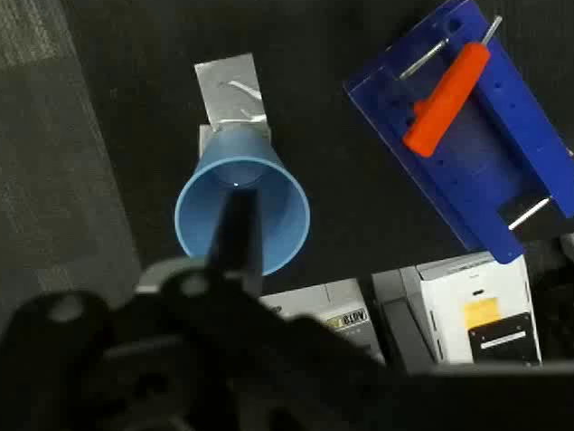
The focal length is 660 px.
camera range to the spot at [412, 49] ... 54.7 cm
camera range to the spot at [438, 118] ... 51.5 cm
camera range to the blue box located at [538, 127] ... 53.9 cm
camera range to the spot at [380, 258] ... 62.2 cm
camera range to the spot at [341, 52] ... 55.3 cm
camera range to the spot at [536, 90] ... 57.0 cm
